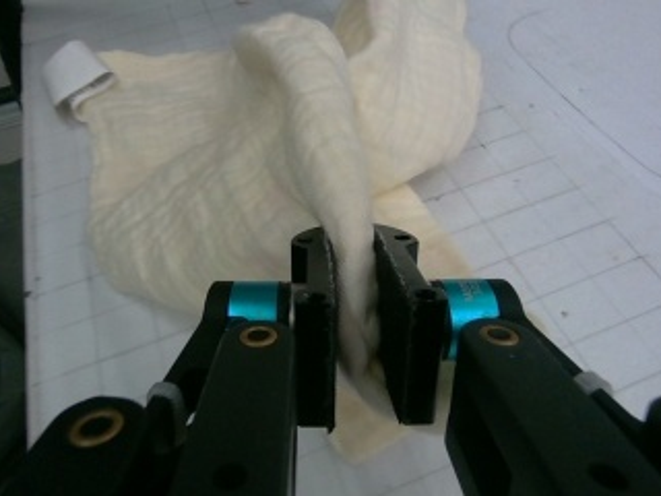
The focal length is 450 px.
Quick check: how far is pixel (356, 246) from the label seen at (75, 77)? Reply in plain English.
Roughly 20.4 centimetres in a straight line.
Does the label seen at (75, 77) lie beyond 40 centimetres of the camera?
no
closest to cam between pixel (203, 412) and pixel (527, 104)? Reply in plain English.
Pixel (203, 412), it seems.
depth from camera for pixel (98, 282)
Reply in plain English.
It's about 18.4 centimetres away.
